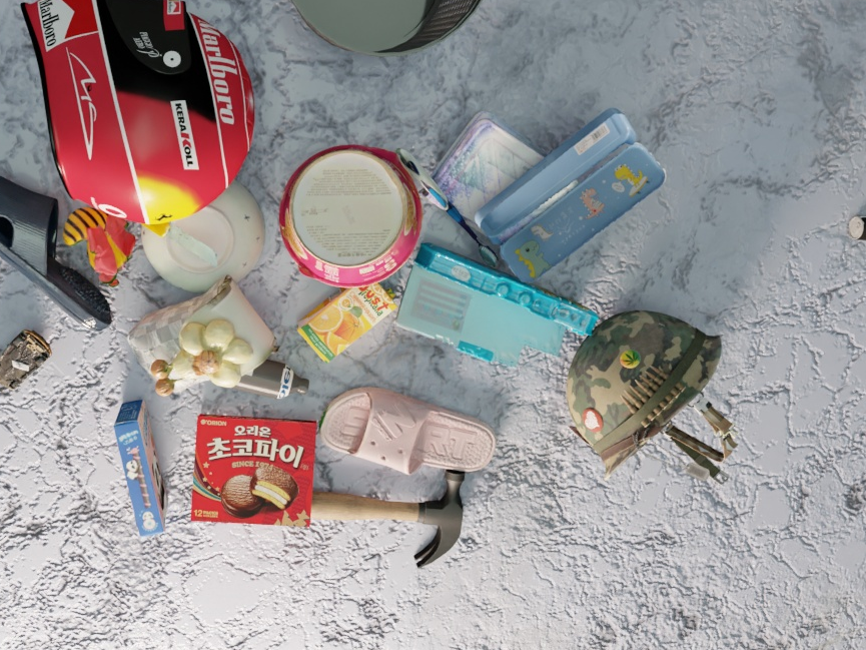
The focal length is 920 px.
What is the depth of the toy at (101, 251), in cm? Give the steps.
Edges: (63, 225), (131, 256)
True size across the view ≈ 8.8 cm
Size in pixels = sqrt((131 - 63)^2 + (256 - 225)^2) = 75 px
Depth = focal length * true size / size in pixels = 920 * 8.8 / 75 = 107.9 cm
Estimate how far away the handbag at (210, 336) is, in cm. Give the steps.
Edges: (147, 371), (261, 317)
True size across the view ≈ 15.1 cm
Size in pixels = sqrt((261 - 147)^2 + (371 - 317)^2) = 126 px
Depth = focal length * true size / size in pixels = 920 * 15.1 / 126 = 110.3 cm
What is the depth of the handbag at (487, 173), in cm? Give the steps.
Edges: (446, 199), (516, 135)
True size across the view ≈ 11.7 cm
Size in pixels = sqrt((516 - 446)^2 + (199 - 135)^2) = 95 px
Depth = focal length * true size / size in pixels = 920 * 11.7 / 95 = 113.3 cm
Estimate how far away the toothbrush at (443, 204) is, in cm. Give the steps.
Edges: (396, 153), (498, 264)
True size across the view ≈ 18.4 cm
Size in pixels = sqrt((498 - 396)^2 + (264 - 153)^2) = 151 px
Depth = focal length * true size / size in pixels = 920 * 18.4 / 151 = 112.1 cm
